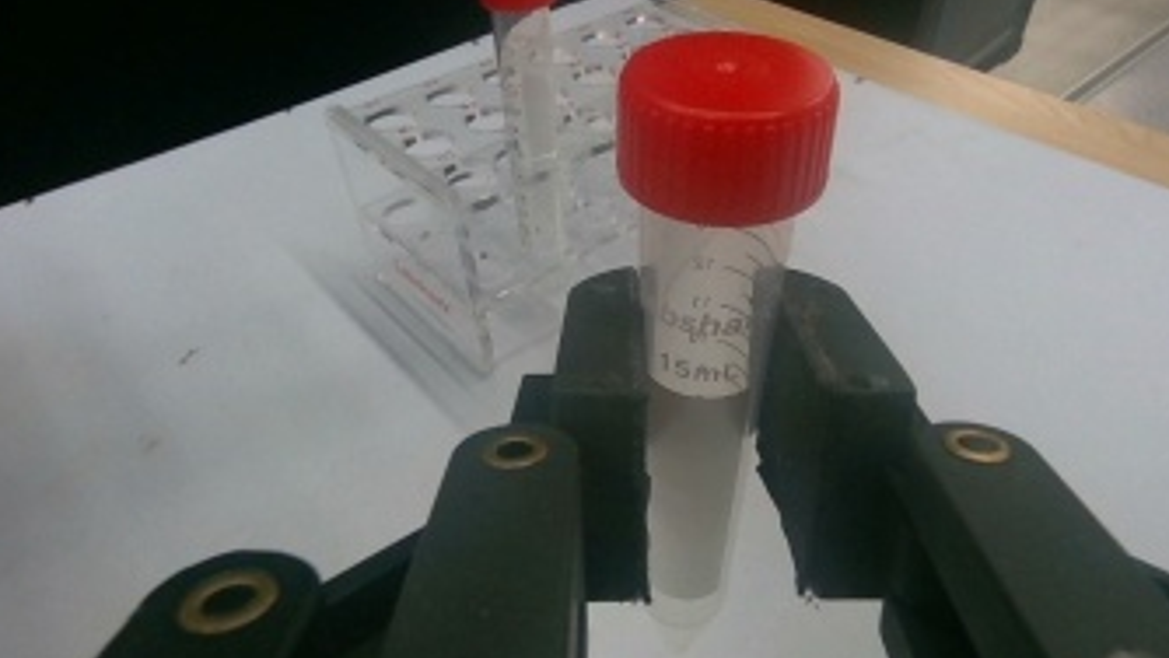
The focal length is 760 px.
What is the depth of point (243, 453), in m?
0.24
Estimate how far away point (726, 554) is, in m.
0.12
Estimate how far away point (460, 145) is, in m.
0.25
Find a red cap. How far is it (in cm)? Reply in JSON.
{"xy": [726, 96], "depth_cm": 6.3}
